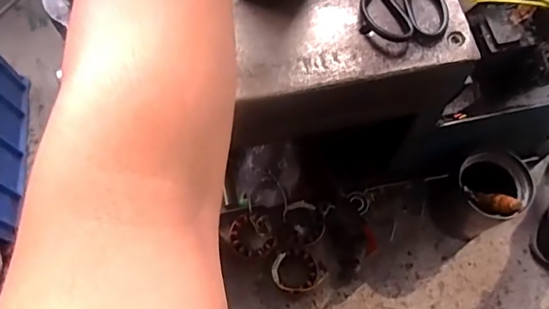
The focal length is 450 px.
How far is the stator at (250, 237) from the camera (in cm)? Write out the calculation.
Endpoints: (229, 238), (276, 238)
True size ≈ 8.8 cm
Apparent size = 276 - 229 = 47 px
Distance = focal length * true size / apparent size = 450 * 8.8 / 47 = 84.3 cm
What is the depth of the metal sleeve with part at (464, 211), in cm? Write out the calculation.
Endpoints: (430, 217), (527, 168)
True size ≈ 19.6 cm
Apparent size = sqrt((527 - 430)^2 + (217 - 168)^2) = 109 px
Distance = focal length * true size / apparent size = 450 * 19.6 / 109 = 80.9 cm
